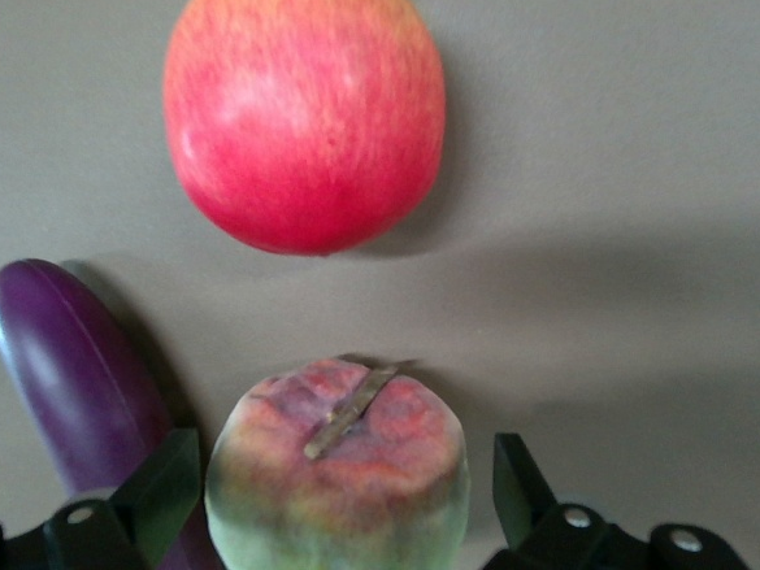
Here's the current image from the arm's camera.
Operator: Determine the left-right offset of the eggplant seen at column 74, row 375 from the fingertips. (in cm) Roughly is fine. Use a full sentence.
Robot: Taken left-right from the claw, the eggplant seen at column 74, row 375 is located 10 centimetres left.
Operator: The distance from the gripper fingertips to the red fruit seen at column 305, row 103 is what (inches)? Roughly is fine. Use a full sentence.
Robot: Measured at the fingertips, my distance to the red fruit seen at column 305, row 103 is 4 inches.
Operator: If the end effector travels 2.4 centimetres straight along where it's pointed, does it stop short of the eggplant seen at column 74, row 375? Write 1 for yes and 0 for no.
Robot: 0
